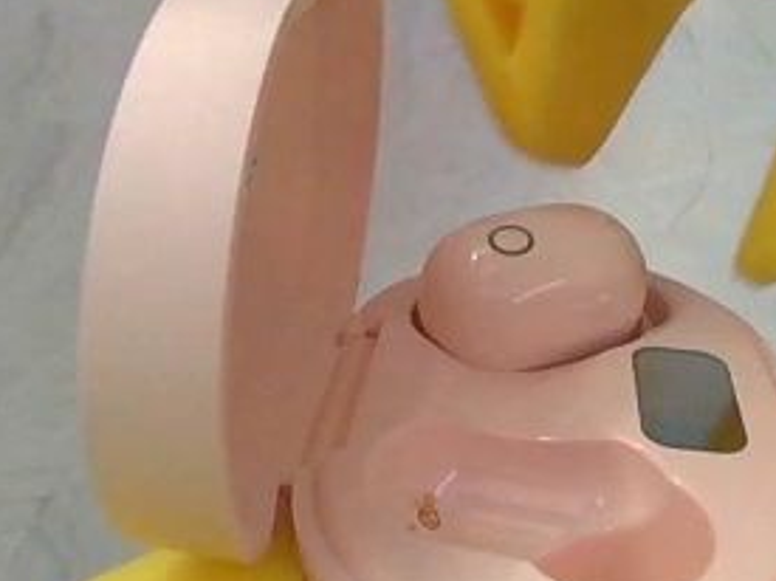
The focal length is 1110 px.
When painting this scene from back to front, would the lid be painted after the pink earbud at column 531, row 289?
Yes
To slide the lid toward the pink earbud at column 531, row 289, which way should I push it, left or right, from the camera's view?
Right
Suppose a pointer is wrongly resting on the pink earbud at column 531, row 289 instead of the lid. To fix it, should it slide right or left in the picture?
Left
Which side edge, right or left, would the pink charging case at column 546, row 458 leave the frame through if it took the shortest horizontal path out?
Right
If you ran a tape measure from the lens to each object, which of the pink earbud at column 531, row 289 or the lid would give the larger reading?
The pink earbud
